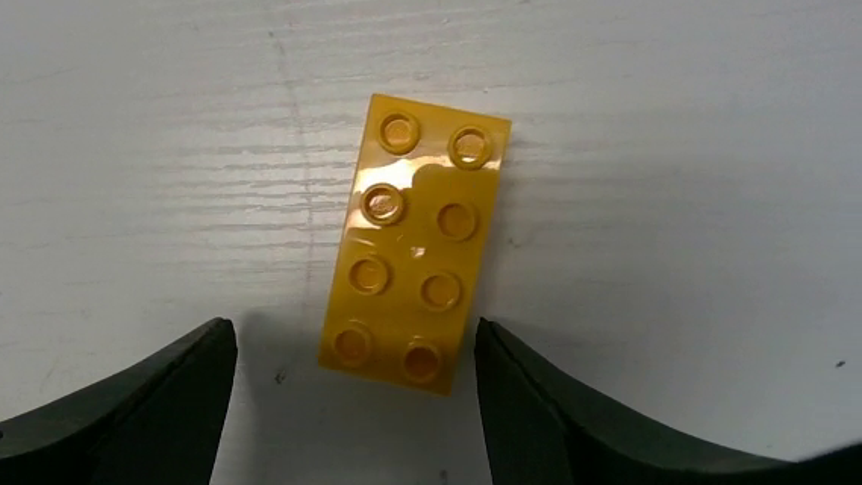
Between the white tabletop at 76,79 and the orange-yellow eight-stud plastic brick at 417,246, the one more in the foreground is the orange-yellow eight-stud plastic brick.
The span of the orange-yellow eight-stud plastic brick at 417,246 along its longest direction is 64 millimetres.
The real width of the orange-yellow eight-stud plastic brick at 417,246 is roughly 32 millimetres.
